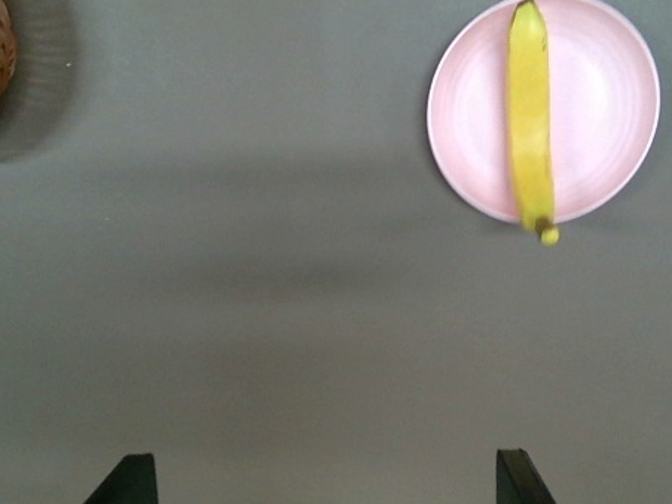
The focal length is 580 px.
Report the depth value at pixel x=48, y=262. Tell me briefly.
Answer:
0.642 m, roughly.
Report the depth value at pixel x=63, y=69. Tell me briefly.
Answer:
0.578 m, roughly.
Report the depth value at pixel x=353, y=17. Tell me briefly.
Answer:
0.519 m, roughly.
